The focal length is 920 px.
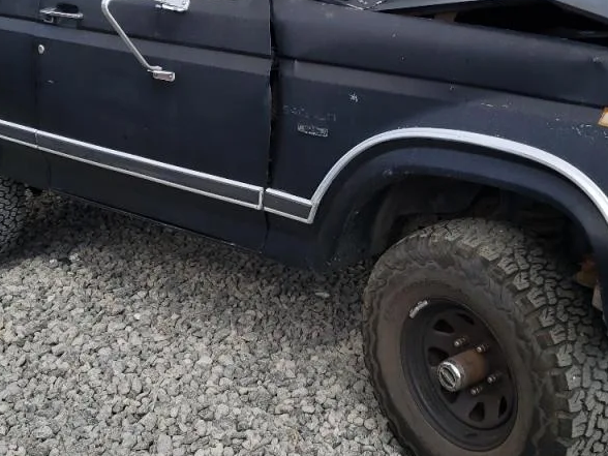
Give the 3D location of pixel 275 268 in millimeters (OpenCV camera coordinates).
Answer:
(-138, 194, 4571)

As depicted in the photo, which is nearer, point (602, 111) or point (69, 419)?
point (602, 111)

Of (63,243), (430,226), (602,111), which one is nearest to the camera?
(602,111)

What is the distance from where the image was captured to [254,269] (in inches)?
179

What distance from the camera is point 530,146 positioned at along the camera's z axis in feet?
8.20

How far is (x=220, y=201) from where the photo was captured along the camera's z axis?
3359 millimetres

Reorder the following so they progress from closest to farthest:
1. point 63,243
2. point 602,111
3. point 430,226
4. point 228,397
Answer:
point 602,111 → point 430,226 → point 228,397 → point 63,243

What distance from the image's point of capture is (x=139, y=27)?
3.38 metres

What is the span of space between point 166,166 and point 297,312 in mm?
1036

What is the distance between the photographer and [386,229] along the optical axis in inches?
123

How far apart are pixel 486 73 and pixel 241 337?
5.87ft

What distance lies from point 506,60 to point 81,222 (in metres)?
3.14

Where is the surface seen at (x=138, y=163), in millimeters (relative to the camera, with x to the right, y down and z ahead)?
(-638, -249, 3557)

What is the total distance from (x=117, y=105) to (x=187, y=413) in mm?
1185

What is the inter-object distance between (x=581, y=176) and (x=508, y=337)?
21.2 inches

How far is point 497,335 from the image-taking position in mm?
2709

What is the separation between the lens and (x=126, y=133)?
3.56 meters

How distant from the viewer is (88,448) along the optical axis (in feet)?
10.6

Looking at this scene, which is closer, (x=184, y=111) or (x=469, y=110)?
(x=469, y=110)

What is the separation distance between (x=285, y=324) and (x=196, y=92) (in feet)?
4.02

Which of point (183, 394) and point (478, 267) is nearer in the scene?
point (478, 267)

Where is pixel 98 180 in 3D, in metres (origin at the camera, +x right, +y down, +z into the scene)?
(-0.84, -0.20, 3.79)

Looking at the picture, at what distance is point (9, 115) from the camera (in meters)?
3.99
